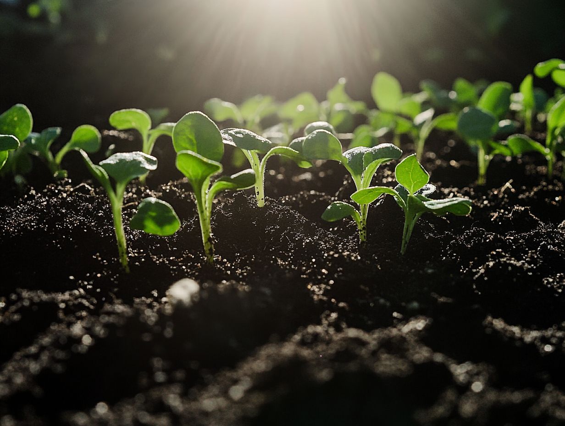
[request] Planning a pinch grasp on the seedling sprout seen at (413, 196): how wide is it?
[reply] 4.1 cm
[request] The pale green stem seen at (119, 224): how wide?
[reply] 0.3 cm
[request] Check the length of the green leaf seen at (440, 206).
[reply] 2.2 cm
[request] How long would the pale green stem seen at (119, 224) be if I held it up to a ruler?
[reply] 3.0 cm
[request] how long the heart-shaped leaf seen at (128, 165) in real life
[reply] 1.8 cm
[request] How wide is the green seedling seen at (203, 167) from the gripper's point of view?
[reply] 2.5 cm
[request] Can you estimate how long the green seedling seen at (203, 167) is?
[reply] 5.4 cm
[request] Estimate how far from the lens the seedling sprout seen at (413, 196) is.
[reply] 24.5 cm
